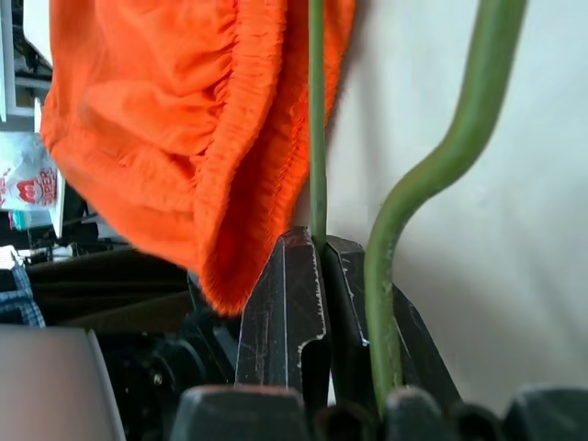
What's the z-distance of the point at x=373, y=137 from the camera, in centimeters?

Roughly 10.2 centimeters.

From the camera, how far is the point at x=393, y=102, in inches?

Approximately 3.8 inches.

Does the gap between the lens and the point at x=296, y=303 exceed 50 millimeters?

Yes

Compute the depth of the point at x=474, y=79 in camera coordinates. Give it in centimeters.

Depth: 4.6 centimeters.

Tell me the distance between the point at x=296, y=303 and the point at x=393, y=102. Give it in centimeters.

Just about 6.4 centimeters.

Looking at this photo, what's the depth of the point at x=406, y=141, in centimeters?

Approximately 9.5 centimeters.

